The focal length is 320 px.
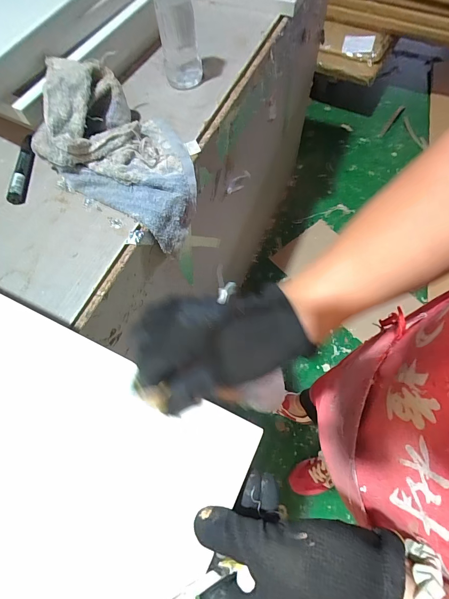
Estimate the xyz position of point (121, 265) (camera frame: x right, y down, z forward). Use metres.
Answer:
(-0.140, -0.047, 0.434)

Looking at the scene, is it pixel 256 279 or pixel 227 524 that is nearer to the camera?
pixel 227 524

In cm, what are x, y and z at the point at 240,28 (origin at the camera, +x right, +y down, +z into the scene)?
(3.5, -59.7, 70.4)

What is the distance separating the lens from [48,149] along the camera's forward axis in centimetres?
46.4

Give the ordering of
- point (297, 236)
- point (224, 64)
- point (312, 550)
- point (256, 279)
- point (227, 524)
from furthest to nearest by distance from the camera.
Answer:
point (297, 236) → point (256, 279) → point (224, 64) → point (227, 524) → point (312, 550)

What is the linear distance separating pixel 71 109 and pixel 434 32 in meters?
1.58

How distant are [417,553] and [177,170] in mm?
502

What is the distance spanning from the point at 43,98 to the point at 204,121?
0.811ft

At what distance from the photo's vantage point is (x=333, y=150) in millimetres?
1506

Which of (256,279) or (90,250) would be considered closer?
(90,250)

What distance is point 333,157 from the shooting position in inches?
58.52

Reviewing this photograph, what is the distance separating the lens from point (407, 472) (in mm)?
236

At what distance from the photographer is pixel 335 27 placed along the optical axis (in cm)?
136.7

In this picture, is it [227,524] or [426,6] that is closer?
[227,524]

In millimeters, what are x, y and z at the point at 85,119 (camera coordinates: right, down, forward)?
(-214, -276, 490)

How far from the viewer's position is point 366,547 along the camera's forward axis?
0.613ft

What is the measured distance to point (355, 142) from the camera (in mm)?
1521

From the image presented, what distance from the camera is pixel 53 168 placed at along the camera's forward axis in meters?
0.52

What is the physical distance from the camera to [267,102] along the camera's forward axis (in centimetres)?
74.8

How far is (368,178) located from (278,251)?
55.6 centimetres

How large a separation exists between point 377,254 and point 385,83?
1980 mm

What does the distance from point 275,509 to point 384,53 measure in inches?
66.54

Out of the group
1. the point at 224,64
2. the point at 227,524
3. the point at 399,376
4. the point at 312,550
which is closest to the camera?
the point at 312,550
